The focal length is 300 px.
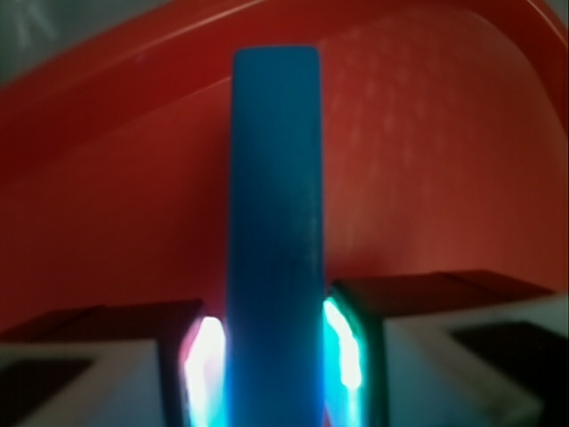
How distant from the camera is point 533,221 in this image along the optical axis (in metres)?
0.102

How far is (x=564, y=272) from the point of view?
0.328 feet

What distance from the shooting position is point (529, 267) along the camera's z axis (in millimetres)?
100

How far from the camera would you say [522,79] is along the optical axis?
0.106 metres

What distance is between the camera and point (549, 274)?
100mm
